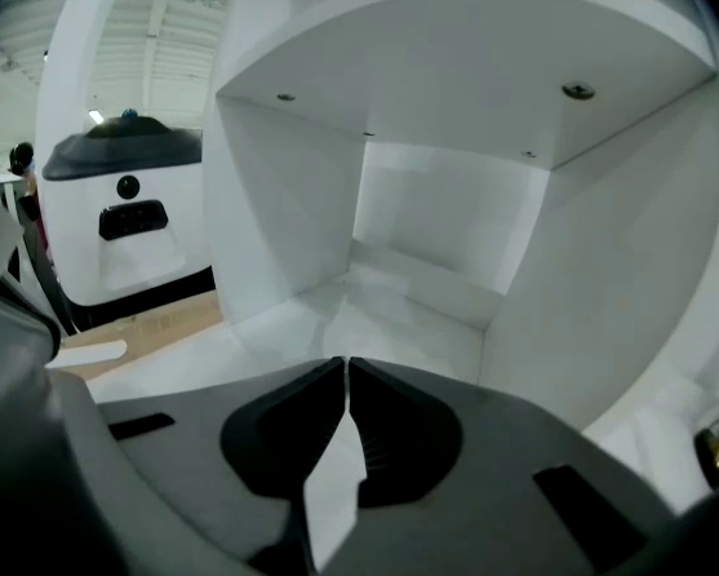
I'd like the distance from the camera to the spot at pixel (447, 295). Roughly 290 millimeters
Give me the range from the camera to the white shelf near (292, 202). Roughly 199 millimeters
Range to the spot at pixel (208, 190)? Roughly 125 millimeters
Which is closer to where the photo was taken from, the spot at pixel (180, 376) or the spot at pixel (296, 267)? The spot at pixel (180, 376)
